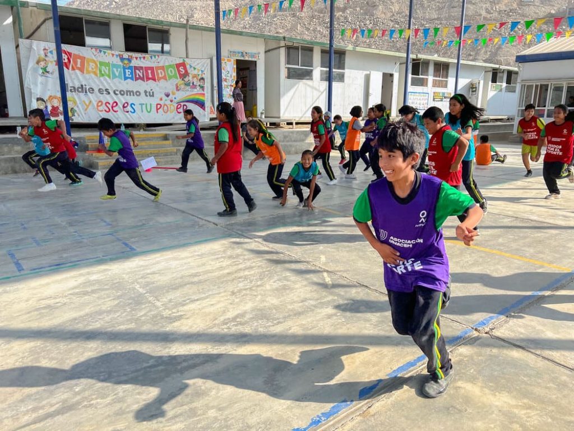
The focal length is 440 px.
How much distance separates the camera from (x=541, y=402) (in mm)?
2436

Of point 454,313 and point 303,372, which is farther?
point 454,313

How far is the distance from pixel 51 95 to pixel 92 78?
1.30 metres

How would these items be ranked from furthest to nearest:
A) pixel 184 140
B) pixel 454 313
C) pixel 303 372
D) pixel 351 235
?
pixel 184 140 > pixel 351 235 > pixel 454 313 > pixel 303 372

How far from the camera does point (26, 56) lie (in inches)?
498

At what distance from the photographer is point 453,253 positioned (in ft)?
16.5

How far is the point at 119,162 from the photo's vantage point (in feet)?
24.8

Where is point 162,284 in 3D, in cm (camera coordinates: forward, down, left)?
(418, 66, 119)

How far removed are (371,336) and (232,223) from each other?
142 inches

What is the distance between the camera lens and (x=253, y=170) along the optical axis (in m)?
11.9

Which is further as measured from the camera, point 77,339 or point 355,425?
point 77,339

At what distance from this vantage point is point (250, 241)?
18.0 feet

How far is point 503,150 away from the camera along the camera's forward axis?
18.4 m

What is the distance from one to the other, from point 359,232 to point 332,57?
1231 cm

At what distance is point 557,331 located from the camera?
324cm

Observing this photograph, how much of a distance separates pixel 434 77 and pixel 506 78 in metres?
8.95

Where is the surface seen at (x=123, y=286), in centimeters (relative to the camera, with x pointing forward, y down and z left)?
(412, 67, 155)

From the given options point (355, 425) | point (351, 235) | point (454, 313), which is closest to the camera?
point (355, 425)

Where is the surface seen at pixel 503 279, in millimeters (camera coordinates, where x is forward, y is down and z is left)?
(4246, 620, -2105)

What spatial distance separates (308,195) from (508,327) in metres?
4.92

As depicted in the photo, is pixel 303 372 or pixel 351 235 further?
pixel 351 235

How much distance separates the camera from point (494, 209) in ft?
23.9

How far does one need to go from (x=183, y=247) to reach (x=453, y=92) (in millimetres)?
26087
